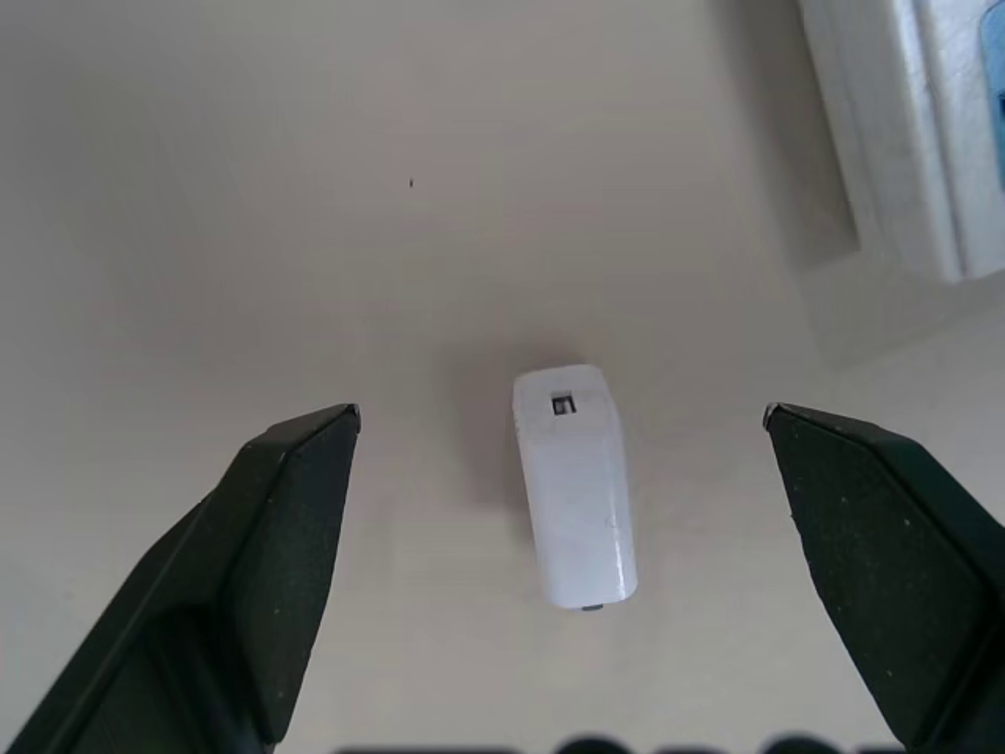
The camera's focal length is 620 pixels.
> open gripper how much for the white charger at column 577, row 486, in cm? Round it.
The white charger at column 577, row 486: about 2 cm.
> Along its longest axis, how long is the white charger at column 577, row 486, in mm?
around 57 mm
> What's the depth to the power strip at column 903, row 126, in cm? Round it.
The power strip at column 903, row 126 sits about 11 cm away.
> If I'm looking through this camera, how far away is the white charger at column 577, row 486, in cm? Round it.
14 cm.
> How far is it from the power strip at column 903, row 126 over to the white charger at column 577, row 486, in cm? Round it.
Roughly 9 cm.
